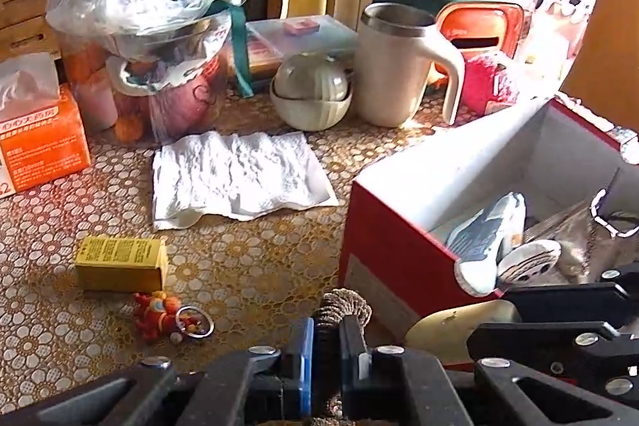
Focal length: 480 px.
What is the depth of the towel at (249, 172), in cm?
49.2
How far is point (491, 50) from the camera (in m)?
0.646
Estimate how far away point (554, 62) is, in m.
2.121
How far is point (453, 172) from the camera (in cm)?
41.2
